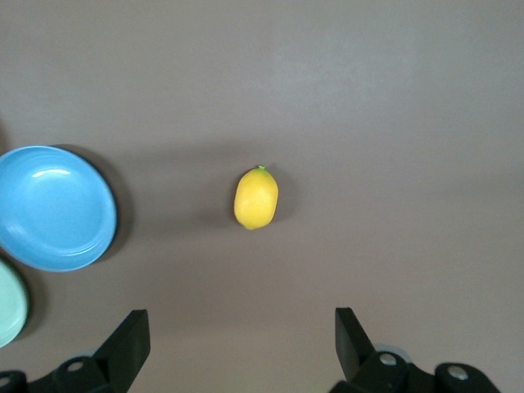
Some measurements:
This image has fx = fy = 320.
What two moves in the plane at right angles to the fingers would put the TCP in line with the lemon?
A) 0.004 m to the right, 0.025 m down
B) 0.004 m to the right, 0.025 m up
B
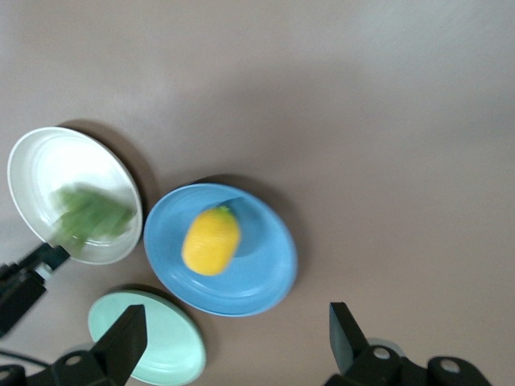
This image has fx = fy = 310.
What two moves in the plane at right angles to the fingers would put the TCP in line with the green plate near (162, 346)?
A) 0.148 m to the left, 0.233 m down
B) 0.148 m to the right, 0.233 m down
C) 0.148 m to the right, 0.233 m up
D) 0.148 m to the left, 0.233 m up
A
